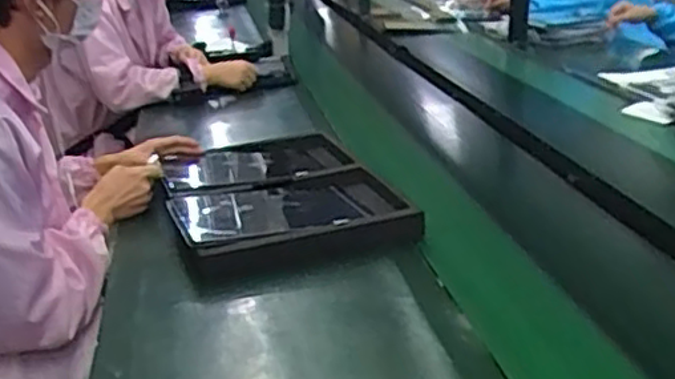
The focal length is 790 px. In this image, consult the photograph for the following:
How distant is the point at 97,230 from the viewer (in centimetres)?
108.6

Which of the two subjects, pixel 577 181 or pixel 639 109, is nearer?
pixel 577 181

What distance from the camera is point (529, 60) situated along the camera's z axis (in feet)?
7.836

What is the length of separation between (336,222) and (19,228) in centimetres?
38.9

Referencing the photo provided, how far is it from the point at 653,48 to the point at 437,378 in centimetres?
195.3

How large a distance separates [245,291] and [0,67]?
433 millimetres

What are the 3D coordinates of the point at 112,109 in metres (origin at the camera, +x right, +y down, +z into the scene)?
(-0.528, -0.187, 1.832)

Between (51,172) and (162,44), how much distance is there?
3.619 feet

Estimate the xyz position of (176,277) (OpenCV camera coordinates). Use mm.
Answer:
(-200, 109, 970)

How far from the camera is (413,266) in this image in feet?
3.227

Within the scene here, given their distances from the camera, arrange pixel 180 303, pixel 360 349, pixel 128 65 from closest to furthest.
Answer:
pixel 360 349 < pixel 180 303 < pixel 128 65

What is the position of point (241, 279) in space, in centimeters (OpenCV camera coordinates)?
(-11.8, 11.1, 96.5)

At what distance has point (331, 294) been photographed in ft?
3.014

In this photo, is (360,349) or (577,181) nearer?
(360,349)

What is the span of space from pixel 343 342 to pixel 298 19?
69.73 inches

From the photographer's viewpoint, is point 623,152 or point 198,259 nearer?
point 198,259

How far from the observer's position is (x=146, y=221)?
115.0 cm

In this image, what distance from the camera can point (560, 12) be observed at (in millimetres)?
2527

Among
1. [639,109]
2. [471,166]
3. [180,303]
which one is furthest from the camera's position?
[471,166]

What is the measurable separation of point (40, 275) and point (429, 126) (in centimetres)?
129.2

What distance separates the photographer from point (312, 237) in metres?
0.996

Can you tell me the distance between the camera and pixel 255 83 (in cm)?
184.1

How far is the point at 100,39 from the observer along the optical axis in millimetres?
1713
